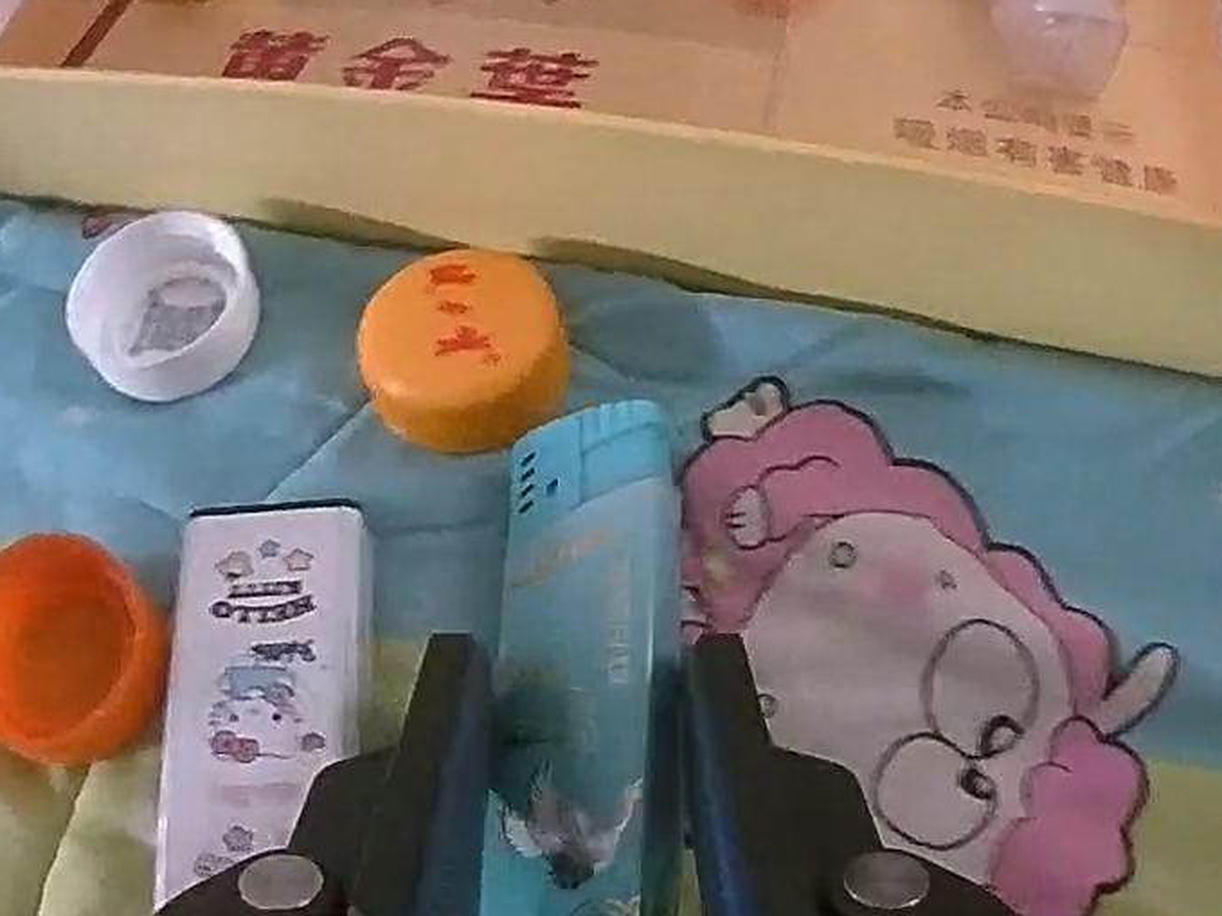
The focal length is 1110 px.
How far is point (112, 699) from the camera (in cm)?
12.5
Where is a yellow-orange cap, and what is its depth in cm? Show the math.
Position in the image: (463, 342)
Opposite edges: (359, 364), (566, 338)
Size in the image = sqrt((566 - 359)**2 + (364 - 338)**2) = 209 px
Physical size ~ 2.9 cm
Depth = focal length * physical size / size in the image = 1110 * 2.9 / 209 = 15.4 cm
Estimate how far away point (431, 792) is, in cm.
9.1
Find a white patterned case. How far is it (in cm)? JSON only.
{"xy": [263, 679], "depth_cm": 12.6}
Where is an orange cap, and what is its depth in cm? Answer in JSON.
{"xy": [58, 641], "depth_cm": 13.6}
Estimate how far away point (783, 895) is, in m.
0.080
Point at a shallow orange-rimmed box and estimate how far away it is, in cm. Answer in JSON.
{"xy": [614, 245], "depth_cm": 16.9}
